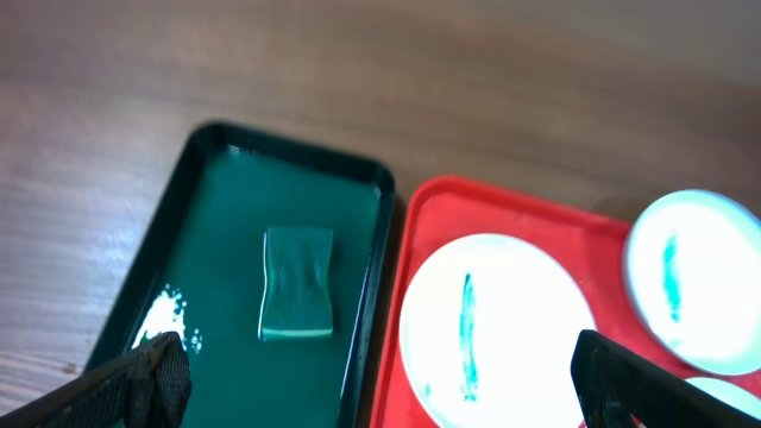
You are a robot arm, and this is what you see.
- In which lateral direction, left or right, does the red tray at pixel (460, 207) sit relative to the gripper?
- right
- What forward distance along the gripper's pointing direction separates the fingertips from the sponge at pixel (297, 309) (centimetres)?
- around 17.0 centimetres
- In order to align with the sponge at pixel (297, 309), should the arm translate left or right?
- left
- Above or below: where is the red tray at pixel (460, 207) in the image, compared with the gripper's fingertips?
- above
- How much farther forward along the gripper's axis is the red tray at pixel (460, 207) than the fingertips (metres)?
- around 0.293 metres
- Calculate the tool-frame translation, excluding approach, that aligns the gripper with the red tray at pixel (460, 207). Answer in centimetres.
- right 8.2 centimetres / down 9.8 centimetres
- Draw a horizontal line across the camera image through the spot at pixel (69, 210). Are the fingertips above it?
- no
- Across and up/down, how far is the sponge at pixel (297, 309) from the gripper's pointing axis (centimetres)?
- left 6.6 centimetres / down 12.9 centimetres
